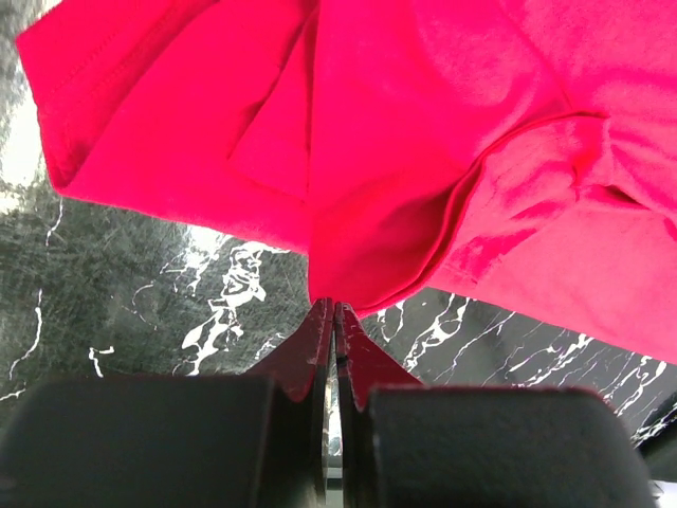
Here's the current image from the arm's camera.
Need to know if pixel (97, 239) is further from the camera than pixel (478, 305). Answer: no
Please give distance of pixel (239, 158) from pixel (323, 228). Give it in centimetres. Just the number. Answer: 5.0
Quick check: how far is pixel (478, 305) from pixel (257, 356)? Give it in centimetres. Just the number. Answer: 14.9
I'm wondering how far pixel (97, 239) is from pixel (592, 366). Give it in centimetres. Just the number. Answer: 41.6
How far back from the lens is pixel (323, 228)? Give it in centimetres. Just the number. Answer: 19.4
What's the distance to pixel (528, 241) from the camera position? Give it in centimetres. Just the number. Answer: 25.0
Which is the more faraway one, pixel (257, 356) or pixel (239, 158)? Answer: pixel (257, 356)
